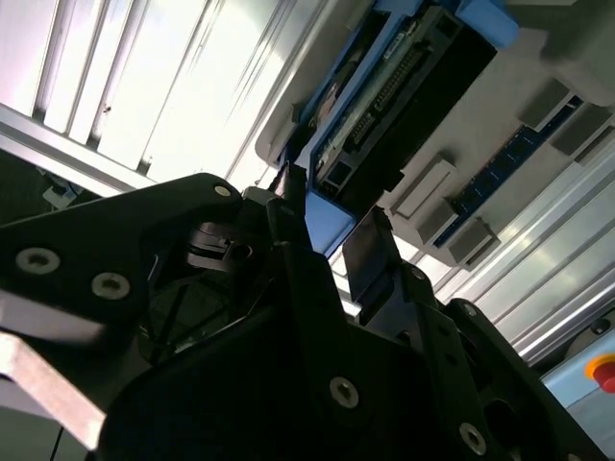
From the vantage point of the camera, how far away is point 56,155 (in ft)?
0.961

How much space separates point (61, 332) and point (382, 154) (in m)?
0.102

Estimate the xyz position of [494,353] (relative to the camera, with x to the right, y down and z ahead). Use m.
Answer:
(0.053, 0.035, 0.106)

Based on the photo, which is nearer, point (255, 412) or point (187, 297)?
point (255, 412)

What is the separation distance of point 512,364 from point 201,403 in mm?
84

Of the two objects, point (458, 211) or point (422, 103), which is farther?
point (458, 211)

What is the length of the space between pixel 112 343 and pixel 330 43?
9.22 inches

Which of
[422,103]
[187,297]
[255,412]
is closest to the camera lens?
[255,412]

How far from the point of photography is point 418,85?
117 millimetres

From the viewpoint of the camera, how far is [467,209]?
0.284 meters

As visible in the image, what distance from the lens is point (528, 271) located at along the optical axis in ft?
1.153

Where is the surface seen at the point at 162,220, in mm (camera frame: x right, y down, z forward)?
(-33, -2, 89)

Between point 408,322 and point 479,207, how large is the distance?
23.9 cm

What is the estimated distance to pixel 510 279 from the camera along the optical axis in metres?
0.357

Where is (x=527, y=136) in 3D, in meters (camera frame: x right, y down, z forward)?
(0.154, -0.063, 0.263)

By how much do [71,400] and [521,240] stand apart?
35.5cm

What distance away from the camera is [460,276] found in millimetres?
354

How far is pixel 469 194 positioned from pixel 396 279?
197 millimetres

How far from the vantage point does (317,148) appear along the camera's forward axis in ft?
0.527

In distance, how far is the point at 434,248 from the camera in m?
0.300

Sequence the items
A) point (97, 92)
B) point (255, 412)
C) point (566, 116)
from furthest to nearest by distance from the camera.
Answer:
point (97, 92) → point (566, 116) → point (255, 412)

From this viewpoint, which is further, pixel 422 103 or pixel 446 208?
pixel 446 208

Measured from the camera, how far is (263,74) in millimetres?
262
